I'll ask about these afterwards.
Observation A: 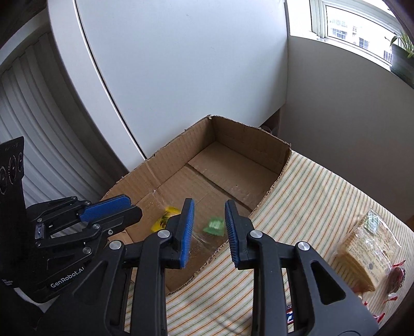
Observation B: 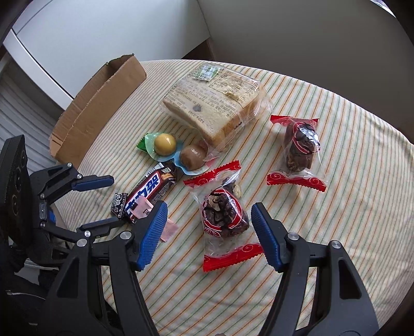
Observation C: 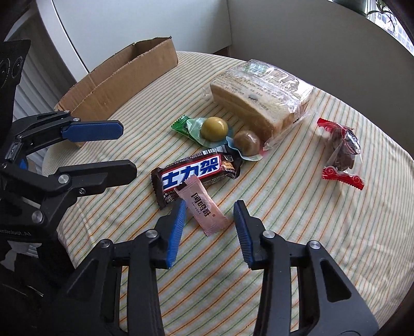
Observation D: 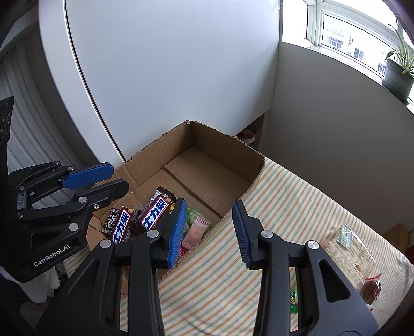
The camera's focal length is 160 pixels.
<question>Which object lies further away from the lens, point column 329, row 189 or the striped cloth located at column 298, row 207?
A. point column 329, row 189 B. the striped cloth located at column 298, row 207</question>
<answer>A. point column 329, row 189</answer>
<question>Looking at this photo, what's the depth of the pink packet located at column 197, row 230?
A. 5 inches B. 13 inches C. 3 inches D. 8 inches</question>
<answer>D. 8 inches</answer>
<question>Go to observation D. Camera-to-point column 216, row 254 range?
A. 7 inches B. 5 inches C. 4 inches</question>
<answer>A. 7 inches</answer>
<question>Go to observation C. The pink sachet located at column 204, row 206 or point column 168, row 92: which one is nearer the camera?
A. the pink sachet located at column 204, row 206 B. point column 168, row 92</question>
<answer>A. the pink sachet located at column 204, row 206</answer>
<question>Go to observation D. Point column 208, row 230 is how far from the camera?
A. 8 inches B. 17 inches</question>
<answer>A. 8 inches</answer>
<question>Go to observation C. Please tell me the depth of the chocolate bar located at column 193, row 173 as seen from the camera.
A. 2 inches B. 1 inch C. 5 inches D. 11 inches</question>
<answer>C. 5 inches</answer>
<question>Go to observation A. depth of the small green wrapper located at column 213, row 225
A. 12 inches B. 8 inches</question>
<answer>B. 8 inches</answer>
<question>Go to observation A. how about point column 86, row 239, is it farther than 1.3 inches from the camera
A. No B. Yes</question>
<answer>B. Yes</answer>
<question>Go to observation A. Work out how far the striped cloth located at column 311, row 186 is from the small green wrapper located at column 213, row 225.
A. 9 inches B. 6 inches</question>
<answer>B. 6 inches</answer>
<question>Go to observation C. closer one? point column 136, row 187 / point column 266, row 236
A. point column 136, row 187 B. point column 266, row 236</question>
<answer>B. point column 266, row 236</answer>
